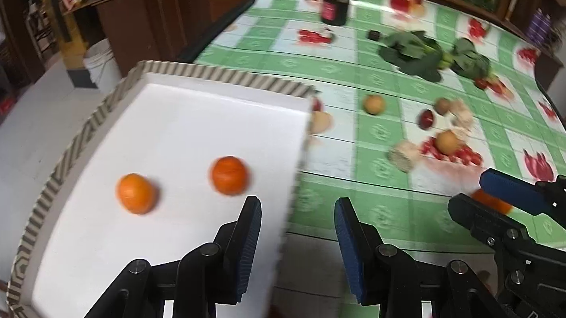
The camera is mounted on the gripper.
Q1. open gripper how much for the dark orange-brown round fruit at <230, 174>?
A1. 0.031 m

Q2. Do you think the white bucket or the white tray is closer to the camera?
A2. the white tray

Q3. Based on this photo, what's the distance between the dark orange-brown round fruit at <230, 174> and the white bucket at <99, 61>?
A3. 1.781 m

